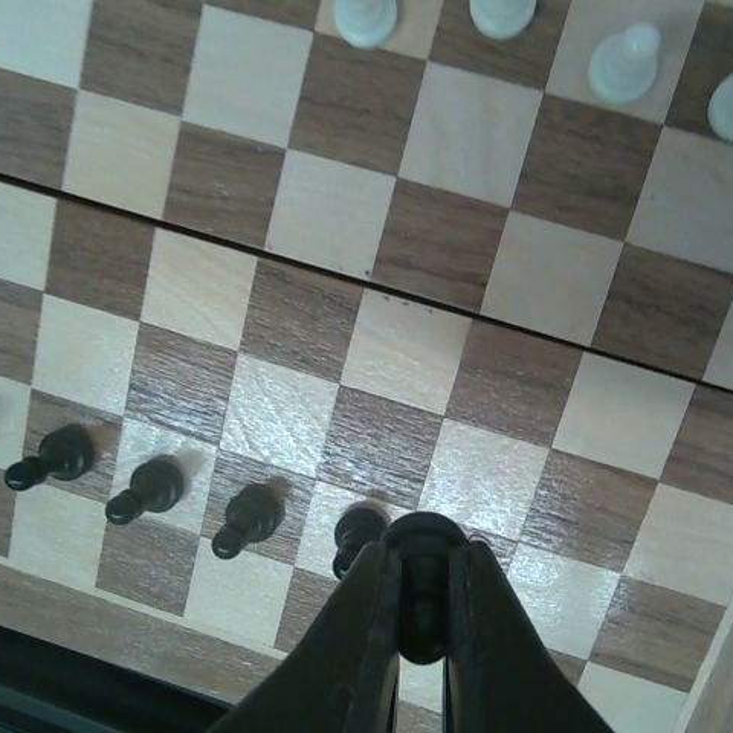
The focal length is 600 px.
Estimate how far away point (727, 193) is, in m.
0.149
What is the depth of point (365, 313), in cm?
16.4
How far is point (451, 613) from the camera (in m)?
0.074
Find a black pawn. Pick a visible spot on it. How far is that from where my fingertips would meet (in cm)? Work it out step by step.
Where the fingertips would meet: pixel (428, 577), depth ~ 9.5 cm
Black pawn: pixel (154, 489), depth ~ 17.1 cm
Ahead = object depth - fingertip depth = 17.1 - 9.5 = 7.6 cm
Right of the fingertips ~ -7.8 cm
Down from the fingertips ~ 0.2 cm
Distance = sqrt(ahead**2 + right**2 + down**2) = sqrt(7.6**2 + (-7.8)**2 + 0.2**2) = 10.9 cm
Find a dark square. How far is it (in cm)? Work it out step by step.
Position in the image: (590, 153)
Opposite edges: (529, 150), (643, 184)
Apparent span = sqrt((643 - 529)**2 + (184 - 150)**2) = 119 px
Actual span ~ 3.0 cm
Distance = focal length * actual span / apparent span = 600 * 3.0 / 119 = 15.1 cm
